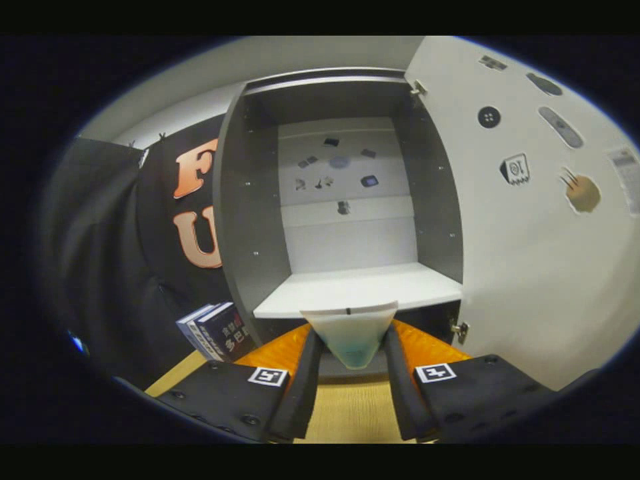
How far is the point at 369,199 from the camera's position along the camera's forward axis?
1.848 feet

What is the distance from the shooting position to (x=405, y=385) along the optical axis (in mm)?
65

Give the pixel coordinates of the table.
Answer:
(353, 413)

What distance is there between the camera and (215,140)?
2.507 feet

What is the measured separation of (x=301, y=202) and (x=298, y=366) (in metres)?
0.53

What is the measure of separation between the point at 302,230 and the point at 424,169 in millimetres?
354

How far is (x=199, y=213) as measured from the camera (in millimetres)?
782

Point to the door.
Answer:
[519,267]

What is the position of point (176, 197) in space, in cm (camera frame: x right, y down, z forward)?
(-63.8, -21.8, 79.0)

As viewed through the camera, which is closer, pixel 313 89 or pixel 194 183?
pixel 313 89

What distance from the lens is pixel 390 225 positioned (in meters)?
0.56

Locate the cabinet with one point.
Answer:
(239, 200)

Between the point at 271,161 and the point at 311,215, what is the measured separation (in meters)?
0.20

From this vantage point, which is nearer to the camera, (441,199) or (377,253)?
(441,199)

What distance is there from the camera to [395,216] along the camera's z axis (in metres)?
0.56

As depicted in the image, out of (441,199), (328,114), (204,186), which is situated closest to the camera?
(441,199)

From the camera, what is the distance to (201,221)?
0.78 m

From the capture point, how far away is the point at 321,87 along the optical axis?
1.298 feet

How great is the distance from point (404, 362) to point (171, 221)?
1.02 metres

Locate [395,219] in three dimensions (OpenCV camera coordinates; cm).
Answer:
(20.2, -6.7, 56.1)
